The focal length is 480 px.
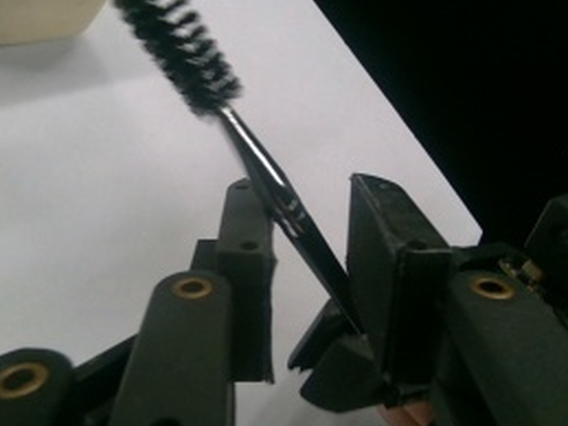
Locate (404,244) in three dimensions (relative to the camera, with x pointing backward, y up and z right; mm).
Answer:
(-80, -5, 20)

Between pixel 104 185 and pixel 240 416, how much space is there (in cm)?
12.5

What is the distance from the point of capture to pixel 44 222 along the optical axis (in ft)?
0.635

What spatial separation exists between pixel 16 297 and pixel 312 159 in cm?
23.0

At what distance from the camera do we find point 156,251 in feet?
0.743

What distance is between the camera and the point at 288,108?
364mm

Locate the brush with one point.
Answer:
(176, 31)

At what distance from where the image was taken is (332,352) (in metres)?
0.119

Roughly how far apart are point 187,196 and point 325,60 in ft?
0.824

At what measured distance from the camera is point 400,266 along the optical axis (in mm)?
79

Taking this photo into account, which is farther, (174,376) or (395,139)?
(395,139)

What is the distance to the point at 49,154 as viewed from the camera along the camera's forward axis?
0.686 feet

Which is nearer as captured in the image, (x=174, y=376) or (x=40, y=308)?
(x=174, y=376)

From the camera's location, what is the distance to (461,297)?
0.073 m

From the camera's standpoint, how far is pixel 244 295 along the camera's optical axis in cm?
8.1

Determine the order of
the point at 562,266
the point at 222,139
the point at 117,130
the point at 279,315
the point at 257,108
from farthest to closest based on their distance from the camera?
the point at 257,108 > the point at 222,139 > the point at 279,315 > the point at 117,130 > the point at 562,266

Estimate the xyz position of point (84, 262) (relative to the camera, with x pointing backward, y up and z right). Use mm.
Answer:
(-198, -21, -85)

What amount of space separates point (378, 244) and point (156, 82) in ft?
0.750
